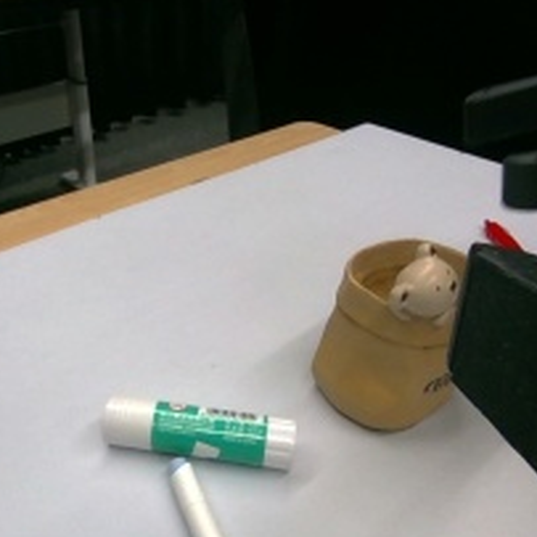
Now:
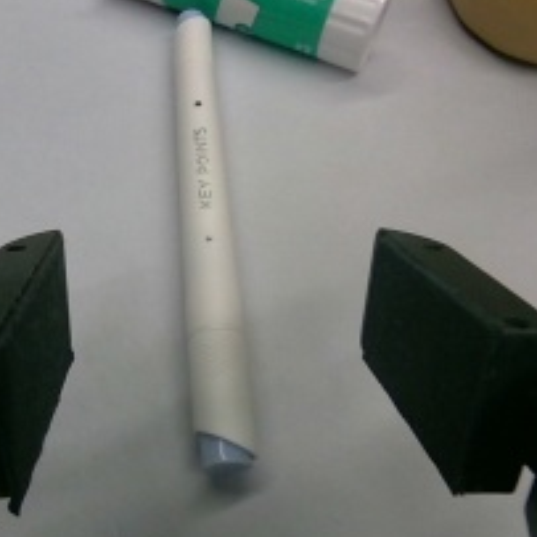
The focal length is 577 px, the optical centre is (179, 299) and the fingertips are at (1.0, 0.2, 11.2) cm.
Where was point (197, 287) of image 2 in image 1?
out of view
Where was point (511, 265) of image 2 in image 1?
out of view
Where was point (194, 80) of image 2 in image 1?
[201, 519]
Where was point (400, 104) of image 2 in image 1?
[323, 485]
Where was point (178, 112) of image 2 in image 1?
out of view
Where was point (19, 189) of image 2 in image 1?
out of view
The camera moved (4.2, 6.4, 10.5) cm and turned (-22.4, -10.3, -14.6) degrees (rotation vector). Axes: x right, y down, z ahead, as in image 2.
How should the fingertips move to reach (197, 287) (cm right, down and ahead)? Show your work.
Match in image 1: out of view, so can't triangulate
Depth ≈ 13.6 cm
Right of the camera = (x - centre x) * depth / focal length = (197 - 179) * 13.6 / 577 = 0.4 cm
Down from the camera = (y - centre y) * depth / focal length = (287 - 299) * 13.6 / 577 = -0.3 cm
Offset = (right, down, depth) - fingertips = (0.4, -0.3, 13.6) - (1.0, 0.2, 11.2) = (-0.6, -0.5, 2.4) cm
Between the fingers? no
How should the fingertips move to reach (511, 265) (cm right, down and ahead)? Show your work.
Match in image 1: out of view, so can't triangulate
Depth ≈ 15.1 cm
Right of the camera = (x - centre x) * depth / focal length = (511 - 179) * 15.1 / 577 = 8.7 cm
Down from the camera = (y - centre y) * depth / focal length = (265 - 299) * 15.1 / 577 = -0.9 cm
Offset = (right, down, depth) - fingertips = (8.7, -0.9, 15.1) - (1.0, 0.2, 11.2) = (7.7, -1.1, 3.9) cm
Between the fingers? no
